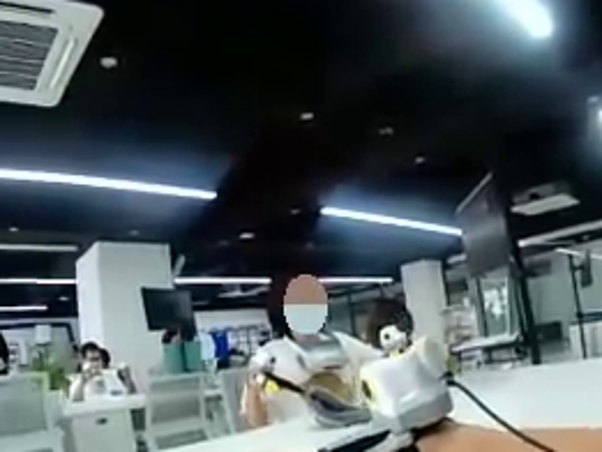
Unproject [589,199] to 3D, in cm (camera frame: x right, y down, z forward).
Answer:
(355.0, -40.7, 530.9)

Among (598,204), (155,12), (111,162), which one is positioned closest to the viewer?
(155,12)

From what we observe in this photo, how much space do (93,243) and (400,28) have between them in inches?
188.06

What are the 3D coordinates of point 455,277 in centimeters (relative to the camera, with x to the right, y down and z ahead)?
(180.2, 60.1, 548.0)

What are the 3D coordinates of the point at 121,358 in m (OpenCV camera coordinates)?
(-2.271, 1.539, 5.569)

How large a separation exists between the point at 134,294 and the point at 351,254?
281.9cm

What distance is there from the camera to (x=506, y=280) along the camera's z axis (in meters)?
1.85

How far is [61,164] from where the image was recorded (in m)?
3.72

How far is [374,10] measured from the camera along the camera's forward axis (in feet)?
8.48

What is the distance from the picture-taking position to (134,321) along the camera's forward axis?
5.84 m

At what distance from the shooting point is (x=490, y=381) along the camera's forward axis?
4.811 ft

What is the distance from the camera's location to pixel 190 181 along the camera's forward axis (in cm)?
444.9

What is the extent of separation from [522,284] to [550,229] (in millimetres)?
4288

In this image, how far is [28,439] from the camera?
199.7 centimetres

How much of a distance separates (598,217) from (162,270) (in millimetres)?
5672

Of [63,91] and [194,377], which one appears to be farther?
[194,377]

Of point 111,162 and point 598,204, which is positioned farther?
point 598,204

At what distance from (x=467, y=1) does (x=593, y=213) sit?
4024 mm

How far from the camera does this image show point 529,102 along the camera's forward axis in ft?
11.78

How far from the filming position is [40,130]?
3194 millimetres

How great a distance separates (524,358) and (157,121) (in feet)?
9.43

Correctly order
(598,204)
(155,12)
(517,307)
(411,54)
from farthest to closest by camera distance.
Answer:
(598,204) → (411,54) → (155,12) → (517,307)

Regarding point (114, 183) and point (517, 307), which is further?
point (114, 183)
